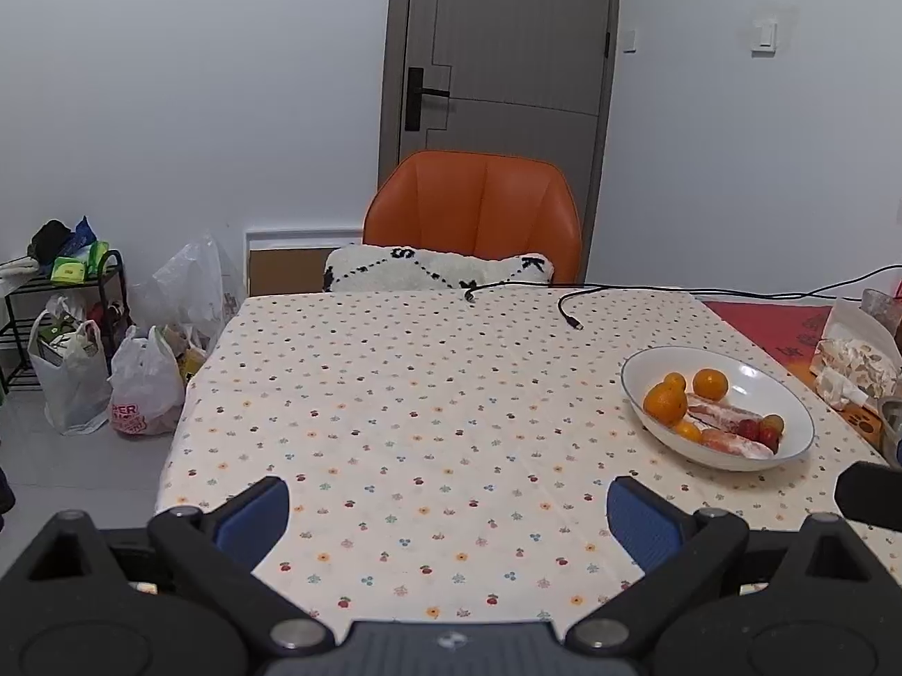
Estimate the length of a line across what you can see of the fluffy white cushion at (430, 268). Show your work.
Actual span ≈ 47.8 cm
Edges: (325, 268), (553, 268)
Apparent span = 553 - 325 = 228 px
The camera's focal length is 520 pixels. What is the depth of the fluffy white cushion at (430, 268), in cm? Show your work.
Distance = focal length × actual span / apparent span = 520 × 47.8 / 228 = 109.0 cm
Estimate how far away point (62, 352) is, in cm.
133.6
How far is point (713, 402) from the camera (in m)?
0.474
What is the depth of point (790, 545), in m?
0.081
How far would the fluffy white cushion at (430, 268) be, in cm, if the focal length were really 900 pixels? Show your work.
Distance = focal length × actual span / apparent span = 900 × 47.8 / 228 = 188.7 cm
